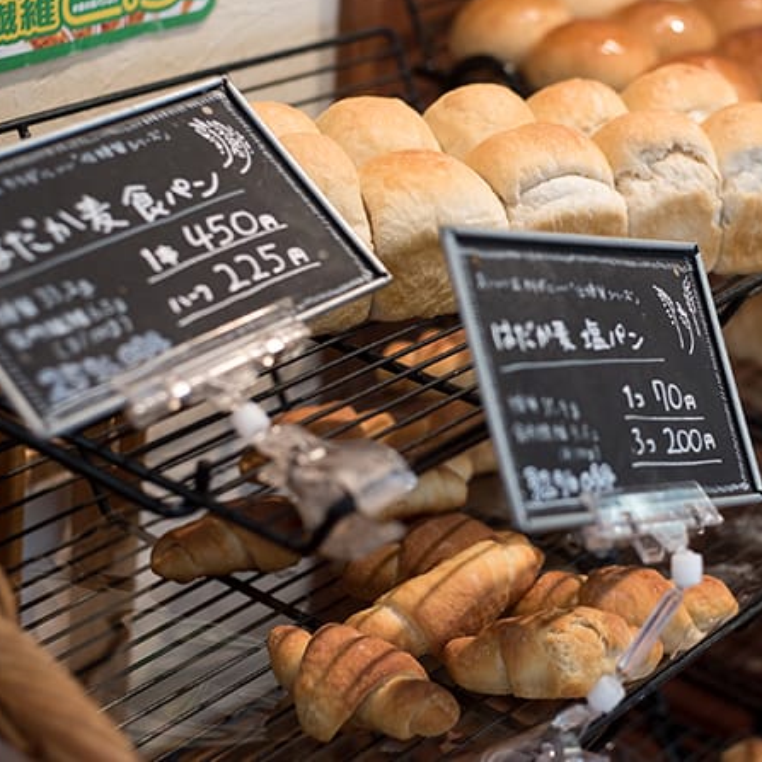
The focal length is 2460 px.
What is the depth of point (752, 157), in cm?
139.0
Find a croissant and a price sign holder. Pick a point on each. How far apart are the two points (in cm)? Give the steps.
Croissant: at (544, 653), depth ~ 119.5 cm
Price sign holder: at (128, 256), depth ~ 110.5 cm
Difference across the image ~ 26.8 cm
Depth difference = 119.5 - 110.5 = 9.0 cm
Total distance = sqrt(difference across the image**2 + depth difference**2) = sqrt(26.8**2 + 9.0**2) = 28.3 cm
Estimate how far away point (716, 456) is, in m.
1.197
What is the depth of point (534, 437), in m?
1.101
